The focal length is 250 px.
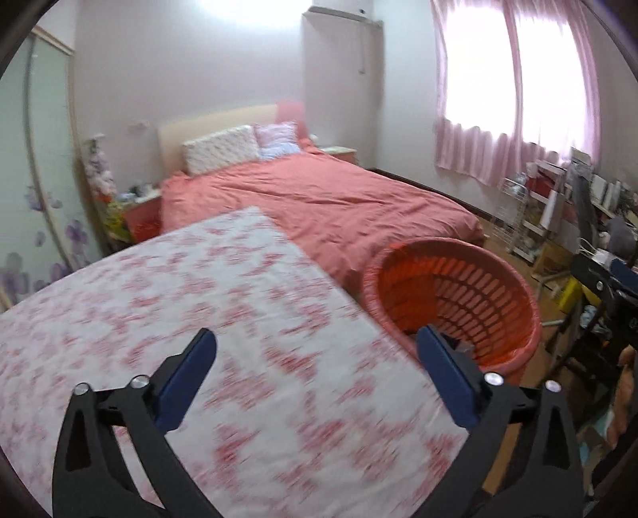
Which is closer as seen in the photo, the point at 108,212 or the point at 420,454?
the point at 420,454

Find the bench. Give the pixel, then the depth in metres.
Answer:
[199,303], 0.290 metres

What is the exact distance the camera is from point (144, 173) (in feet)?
5.95

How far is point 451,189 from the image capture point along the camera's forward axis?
233.3cm

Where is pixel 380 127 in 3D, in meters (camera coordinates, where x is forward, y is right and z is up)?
(2.871, 0.830, 1.768)

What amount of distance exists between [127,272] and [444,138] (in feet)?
9.08

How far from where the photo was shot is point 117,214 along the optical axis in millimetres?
1650

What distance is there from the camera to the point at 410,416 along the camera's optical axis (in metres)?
0.17

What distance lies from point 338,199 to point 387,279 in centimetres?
91.5

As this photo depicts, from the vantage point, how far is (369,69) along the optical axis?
2.41m

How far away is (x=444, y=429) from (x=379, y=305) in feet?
0.55

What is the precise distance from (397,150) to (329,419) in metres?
3.19

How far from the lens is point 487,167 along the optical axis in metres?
1.78

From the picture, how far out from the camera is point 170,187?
5.463ft

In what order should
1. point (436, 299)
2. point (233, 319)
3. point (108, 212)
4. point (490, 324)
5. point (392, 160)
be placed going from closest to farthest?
point (233, 319)
point (490, 324)
point (436, 299)
point (108, 212)
point (392, 160)

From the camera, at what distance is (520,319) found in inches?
10.74

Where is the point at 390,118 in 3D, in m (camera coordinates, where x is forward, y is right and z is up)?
(2.662, 0.928, 1.797)

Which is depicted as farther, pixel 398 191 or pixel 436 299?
pixel 398 191
